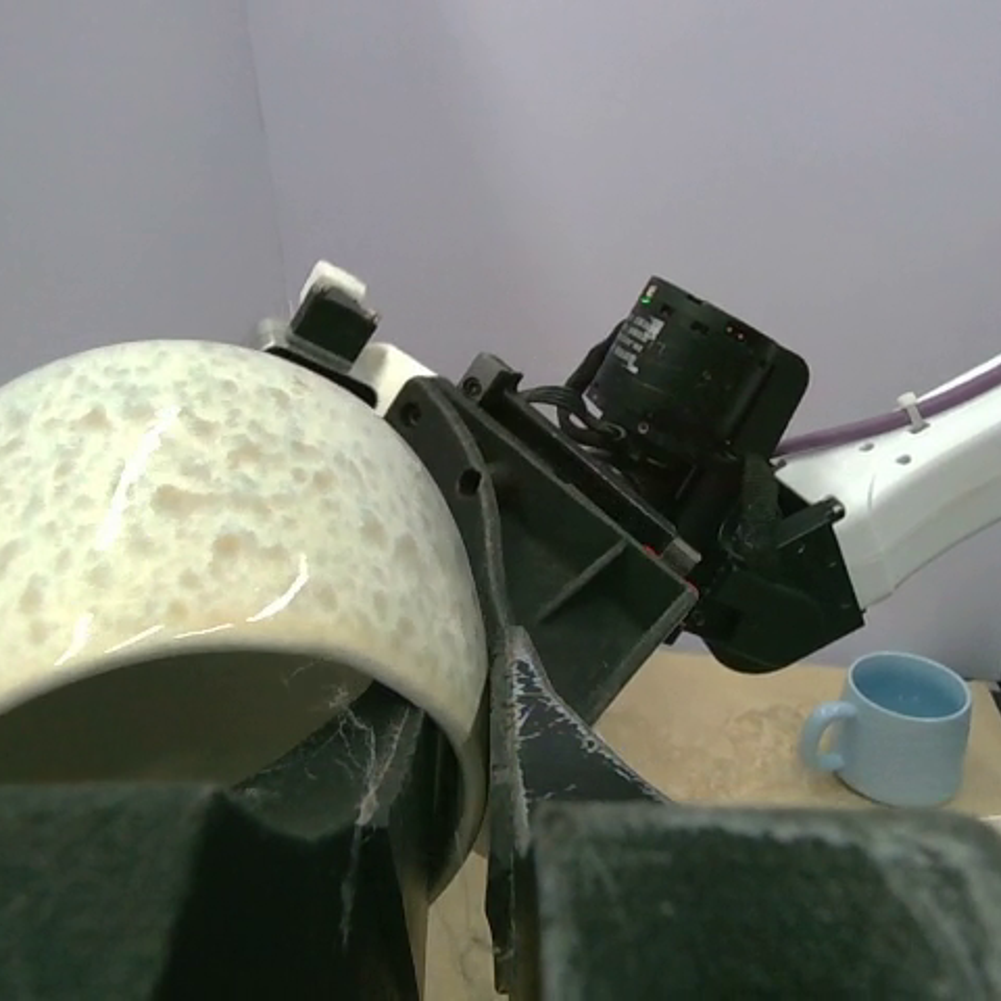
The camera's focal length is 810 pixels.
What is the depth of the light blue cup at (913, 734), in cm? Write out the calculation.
Real size ≈ 10.3 cm
Edge pixels: (840, 699), (964, 760)
Size in pixels = √((964 - 840)² + (760 - 699)²) = 138 px
Distance from the camera = focal length × real size / size in pixels = 810 × 10.3 / 138 = 60.5 cm
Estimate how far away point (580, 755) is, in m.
0.09
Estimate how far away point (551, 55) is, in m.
0.68
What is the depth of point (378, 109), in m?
0.73
